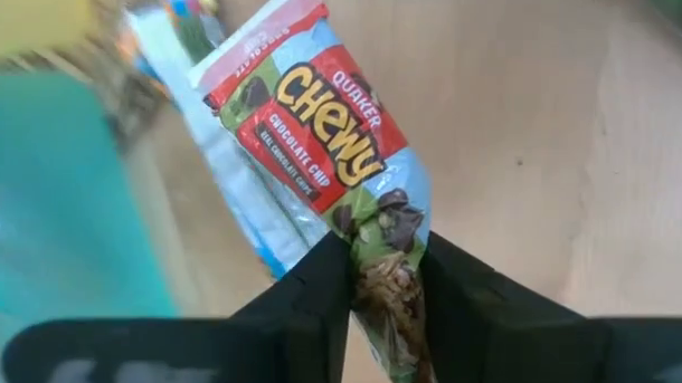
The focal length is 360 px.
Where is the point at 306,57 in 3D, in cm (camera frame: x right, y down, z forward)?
(-0.8, -3.3, 8.7)

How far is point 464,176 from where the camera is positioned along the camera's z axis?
0.146 metres

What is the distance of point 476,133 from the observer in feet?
0.455

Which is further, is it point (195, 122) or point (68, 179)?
point (68, 179)

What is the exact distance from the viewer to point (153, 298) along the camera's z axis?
0.218 m

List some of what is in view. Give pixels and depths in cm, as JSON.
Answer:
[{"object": "Chewy bar", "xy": [327, 154], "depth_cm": 8.8}]

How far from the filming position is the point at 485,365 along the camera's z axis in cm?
6.1

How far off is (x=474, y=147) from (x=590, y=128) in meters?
0.040

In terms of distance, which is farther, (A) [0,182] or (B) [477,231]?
(A) [0,182]

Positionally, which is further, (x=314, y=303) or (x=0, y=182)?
(x=0, y=182)

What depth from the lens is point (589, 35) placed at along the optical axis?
0.384 ft

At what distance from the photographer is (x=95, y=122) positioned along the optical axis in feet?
0.577

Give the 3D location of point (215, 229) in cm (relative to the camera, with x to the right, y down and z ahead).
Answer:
(-6.5, 2.0, 18.8)

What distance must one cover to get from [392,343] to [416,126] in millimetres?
87

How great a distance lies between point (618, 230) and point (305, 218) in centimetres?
12.5

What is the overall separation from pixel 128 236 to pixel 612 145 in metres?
0.235

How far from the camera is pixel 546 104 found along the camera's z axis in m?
0.129

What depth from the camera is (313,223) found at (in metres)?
0.156
